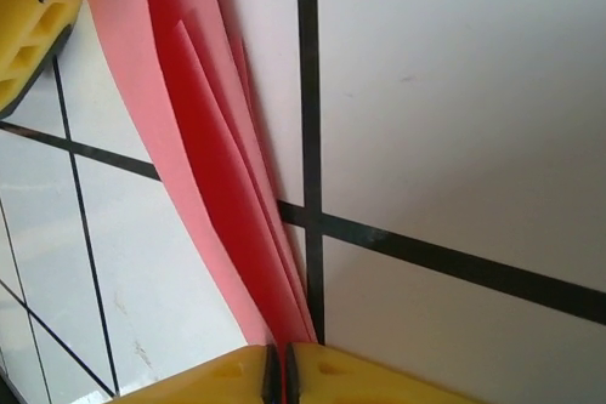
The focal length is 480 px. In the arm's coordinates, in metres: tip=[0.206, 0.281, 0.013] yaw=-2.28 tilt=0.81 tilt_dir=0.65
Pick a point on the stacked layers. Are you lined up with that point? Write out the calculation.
Stacked layers: pixel (211, 163)
Going straight down, the gripper lands at: (283, 368)
Gap right in the picture ≈ -0.015 m
Gap up in the picture ≈ 0.039 m
Picture right, in the arm's axes = (cos(yaw), sin(yaw)) = (cos(-2.28), sin(-2.28)) = (-0.651, -0.759)
Picture up, in the arm's axes = (-sin(yaw), cos(yaw)) = (0.759, -0.651)
Move = gap right * picture right + gap up * picture up = -0.015 * (-0.651, -0.759) + 0.039 * (0.759, -0.651) = (0.039, -0.014) m
Goal = tip + move = (0.206, 0.281) + (0.039, -0.014) = (0.245, 0.267) m
Length of the move = sqrt(0.039^2 + (-0.014)^2) = 0.041 m
Lined up (within 0.02 m)? 0.041 >= 0.02, so no
